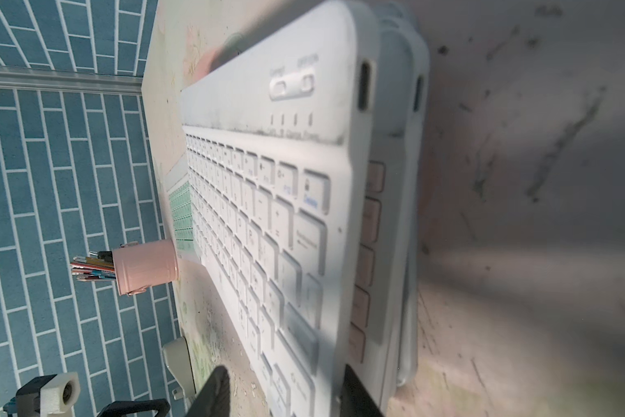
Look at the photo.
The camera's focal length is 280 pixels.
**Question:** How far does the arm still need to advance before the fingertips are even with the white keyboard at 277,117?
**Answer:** 2.9 centimeters

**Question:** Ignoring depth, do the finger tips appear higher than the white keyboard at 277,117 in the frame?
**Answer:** no

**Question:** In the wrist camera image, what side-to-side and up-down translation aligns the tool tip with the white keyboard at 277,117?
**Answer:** right by 0.0 centimeters / up by 7.5 centimeters

